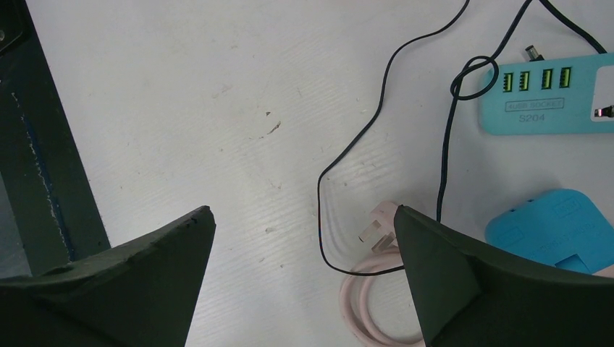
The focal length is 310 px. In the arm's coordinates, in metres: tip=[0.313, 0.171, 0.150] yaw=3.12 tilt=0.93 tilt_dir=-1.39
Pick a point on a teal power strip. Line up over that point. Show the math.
Teal power strip: pixel (551, 95)
Spot straight below the gripper: (346, 199)
Error right in the picture: about 0.142 m
Error up in the picture: about 0.072 m
Picture right, in the arm's axes = (cos(yaw), sin(yaw)) = (cos(3.12), sin(3.12)) = (-1.000, 0.022)
Picture up, in the arm's axes = (-sin(yaw), cos(yaw)) = (-0.022, -1.000)
Move = error right * picture right + error up * picture up = 0.142 * (-1.000, 0.022) + 0.072 * (-0.022, -1.000) = (-0.144, -0.069) m
Goal = tip + move = (0.313, 0.171) + (-0.144, -0.069) = (0.169, 0.102) m
Length of the move = sqrt((-0.144)^2 + (-0.069)^2) = 0.160 m
Already lined up (within 0.02 m)? 0.160 >= 0.02, so no
